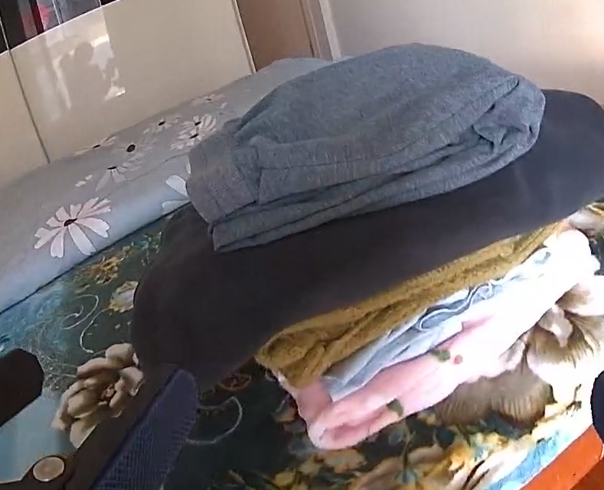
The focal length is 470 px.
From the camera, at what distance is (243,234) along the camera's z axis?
32.5cm

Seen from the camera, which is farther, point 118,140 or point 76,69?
point 76,69

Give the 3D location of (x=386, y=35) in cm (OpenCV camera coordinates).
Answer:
(56.2, -151.0, 309.6)

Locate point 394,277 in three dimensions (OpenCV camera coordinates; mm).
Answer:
(62, 22, 309)

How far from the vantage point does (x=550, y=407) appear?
13.00 inches

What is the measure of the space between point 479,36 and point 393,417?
2.497 m

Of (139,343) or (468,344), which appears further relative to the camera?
(468,344)

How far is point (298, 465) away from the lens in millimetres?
348

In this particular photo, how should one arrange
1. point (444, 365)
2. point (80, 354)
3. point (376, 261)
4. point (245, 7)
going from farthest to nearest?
point (245, 7) > point (80, 354) > point (444, 365) > point (376, 261)

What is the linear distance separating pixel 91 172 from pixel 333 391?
1128 mm

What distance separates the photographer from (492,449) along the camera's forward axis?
0.317 metres

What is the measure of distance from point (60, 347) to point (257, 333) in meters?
0.467

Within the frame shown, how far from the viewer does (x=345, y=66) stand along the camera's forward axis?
15.69 inches

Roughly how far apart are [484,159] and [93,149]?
61.22 inches

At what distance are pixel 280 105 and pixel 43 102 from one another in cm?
194.3

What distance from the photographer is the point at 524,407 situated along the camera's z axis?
329mm

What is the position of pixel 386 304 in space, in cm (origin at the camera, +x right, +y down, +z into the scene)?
(6.0, 4.3, 33.0)

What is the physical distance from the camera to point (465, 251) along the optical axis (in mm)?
311

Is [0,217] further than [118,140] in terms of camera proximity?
No

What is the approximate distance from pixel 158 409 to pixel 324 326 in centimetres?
22.6

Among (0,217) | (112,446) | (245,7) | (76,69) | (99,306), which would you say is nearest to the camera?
(112,446)

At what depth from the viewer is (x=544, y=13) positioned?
1.796 metres

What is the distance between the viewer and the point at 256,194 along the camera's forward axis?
0.329 meters
